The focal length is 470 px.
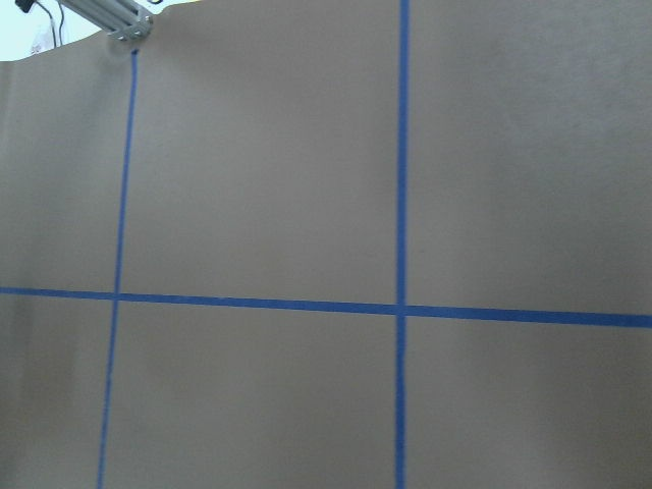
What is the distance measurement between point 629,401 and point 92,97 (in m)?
0.76

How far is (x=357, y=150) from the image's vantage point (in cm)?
49.4

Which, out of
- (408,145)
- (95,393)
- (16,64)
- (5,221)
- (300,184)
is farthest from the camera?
(16,64)

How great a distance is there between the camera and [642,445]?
351 mm

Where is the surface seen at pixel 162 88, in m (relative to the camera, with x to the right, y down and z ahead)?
(-0.222, -0.210, 0.638)

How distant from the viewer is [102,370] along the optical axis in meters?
0.61

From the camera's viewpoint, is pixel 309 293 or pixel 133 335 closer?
pixel 309 293

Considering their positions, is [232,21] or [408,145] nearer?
[408,145]

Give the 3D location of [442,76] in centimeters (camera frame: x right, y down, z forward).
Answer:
(11.5, -16.4, 46.3)

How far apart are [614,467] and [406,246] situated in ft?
0.79

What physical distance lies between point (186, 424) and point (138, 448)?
3.30 inches

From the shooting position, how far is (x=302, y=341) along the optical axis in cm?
49.1

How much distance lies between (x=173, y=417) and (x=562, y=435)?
0.41 m

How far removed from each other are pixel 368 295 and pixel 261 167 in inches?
7.86

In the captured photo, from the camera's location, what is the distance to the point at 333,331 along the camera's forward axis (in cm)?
47.7

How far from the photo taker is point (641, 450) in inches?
13.80

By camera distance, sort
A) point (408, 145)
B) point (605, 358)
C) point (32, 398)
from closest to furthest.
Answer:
1. point (605, 358)
2. point (408, 145)
3. point (32, 398)

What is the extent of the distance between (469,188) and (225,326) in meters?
0.30

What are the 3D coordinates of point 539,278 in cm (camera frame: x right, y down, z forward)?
(18.1, 3.0, 39.9)

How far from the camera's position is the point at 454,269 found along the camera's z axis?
431 mm

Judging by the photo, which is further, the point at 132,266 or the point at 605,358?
the point at 132,266

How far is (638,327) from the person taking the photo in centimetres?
36.2

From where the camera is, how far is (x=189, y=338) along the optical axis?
1.830ft
